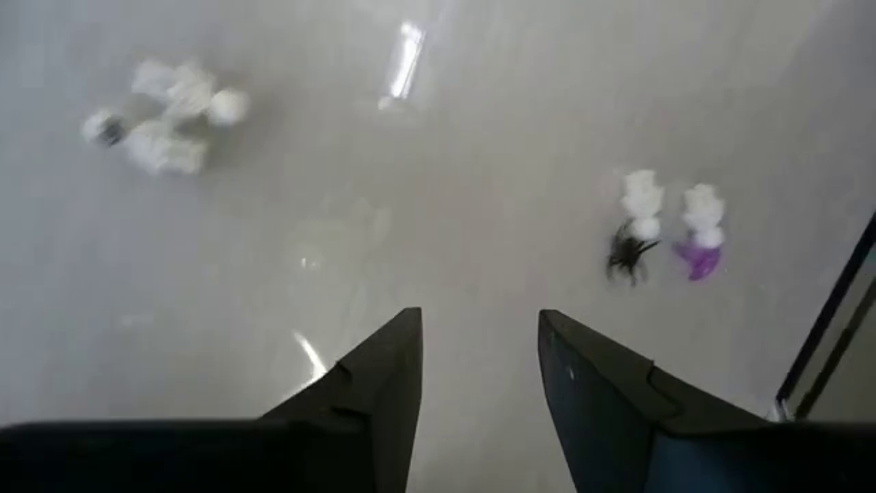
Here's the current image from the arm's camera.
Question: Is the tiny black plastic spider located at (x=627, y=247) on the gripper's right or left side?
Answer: right

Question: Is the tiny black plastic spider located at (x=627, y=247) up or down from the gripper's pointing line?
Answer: down

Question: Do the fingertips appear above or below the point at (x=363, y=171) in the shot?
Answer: below

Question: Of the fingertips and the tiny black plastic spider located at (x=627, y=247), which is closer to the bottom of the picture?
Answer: the fingertips

